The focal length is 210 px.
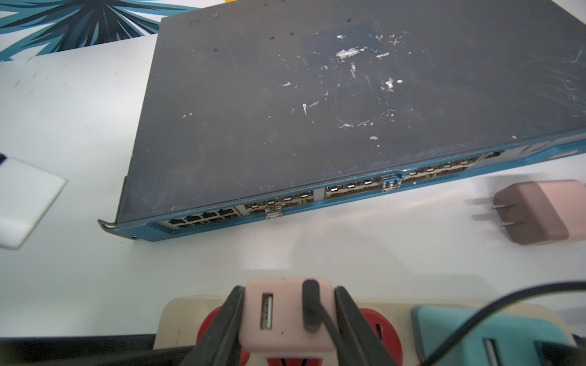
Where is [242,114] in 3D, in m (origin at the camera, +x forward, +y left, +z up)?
(0.196, 0.043, 0.058)

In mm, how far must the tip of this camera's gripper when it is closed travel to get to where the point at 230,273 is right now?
98

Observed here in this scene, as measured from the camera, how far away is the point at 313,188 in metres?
0.158

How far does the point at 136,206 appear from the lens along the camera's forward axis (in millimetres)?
165

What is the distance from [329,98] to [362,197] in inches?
3.57

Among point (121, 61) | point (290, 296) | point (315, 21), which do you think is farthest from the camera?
point (121, 61)

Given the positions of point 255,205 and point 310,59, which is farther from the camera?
point 310,59

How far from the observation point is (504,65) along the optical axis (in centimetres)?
18.4

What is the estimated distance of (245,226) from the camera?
7.60 inches

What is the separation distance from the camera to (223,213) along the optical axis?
176mm

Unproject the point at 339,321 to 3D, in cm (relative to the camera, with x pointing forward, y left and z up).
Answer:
(8.2, -2.1, -5.3)

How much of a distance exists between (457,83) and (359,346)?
21.6cm

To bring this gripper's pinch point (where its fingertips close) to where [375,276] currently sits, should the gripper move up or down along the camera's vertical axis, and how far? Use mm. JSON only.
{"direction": "down", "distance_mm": 20}

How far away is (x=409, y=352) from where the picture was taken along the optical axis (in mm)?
118

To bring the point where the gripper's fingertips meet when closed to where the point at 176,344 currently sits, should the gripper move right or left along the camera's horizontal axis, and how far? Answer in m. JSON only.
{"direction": "left", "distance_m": 0.074}

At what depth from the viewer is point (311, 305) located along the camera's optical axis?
0.082 m

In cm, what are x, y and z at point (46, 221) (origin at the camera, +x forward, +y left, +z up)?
(22.0, 26.0, -4.2)

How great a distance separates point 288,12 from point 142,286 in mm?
324

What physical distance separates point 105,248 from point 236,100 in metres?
0.185

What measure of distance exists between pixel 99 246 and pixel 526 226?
14.42 inches

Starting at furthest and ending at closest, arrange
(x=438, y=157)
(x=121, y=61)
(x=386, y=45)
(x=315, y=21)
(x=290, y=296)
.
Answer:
(x=121, y=61)
(x=315, y=21)
(x=386, y=45)
(x=438, y=157)
(x=290, y=296)

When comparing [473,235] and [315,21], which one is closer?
[473,235]

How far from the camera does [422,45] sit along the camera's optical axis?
0.682 feet

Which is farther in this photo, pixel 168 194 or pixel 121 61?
pixel 121 61

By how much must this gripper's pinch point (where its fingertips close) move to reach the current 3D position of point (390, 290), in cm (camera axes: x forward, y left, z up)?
(6.3, -7.8, -2.8)

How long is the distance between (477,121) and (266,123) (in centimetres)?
17.2

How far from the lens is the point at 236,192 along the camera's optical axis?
0.527ft
